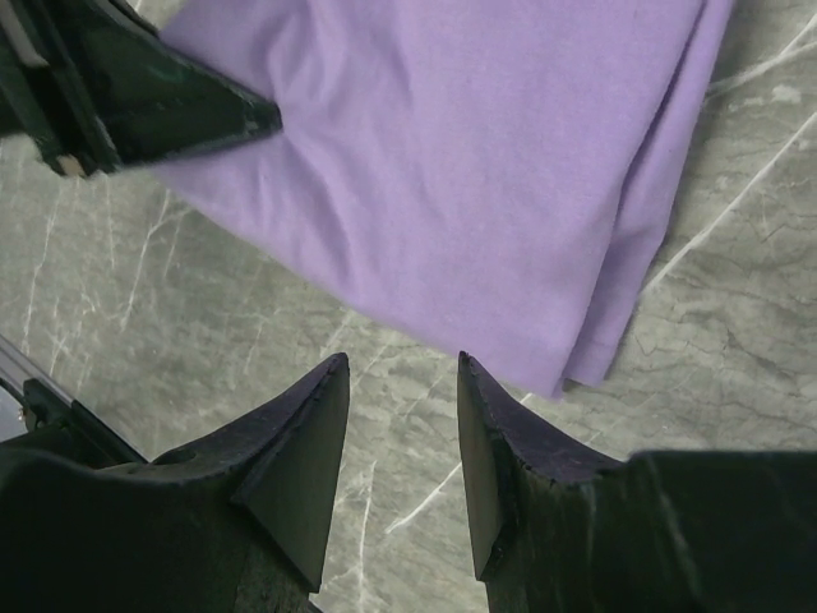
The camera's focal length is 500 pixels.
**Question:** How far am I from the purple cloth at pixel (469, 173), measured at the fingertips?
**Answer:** The fingertips are 11.0 centimeters from the purple cloth at pixel (469, 173).

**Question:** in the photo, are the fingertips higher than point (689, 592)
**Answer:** Yes.

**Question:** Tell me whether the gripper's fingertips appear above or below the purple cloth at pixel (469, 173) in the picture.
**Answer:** The gripper's fingertips appear below the purple cloth at pixel (469, 173) in the picture.

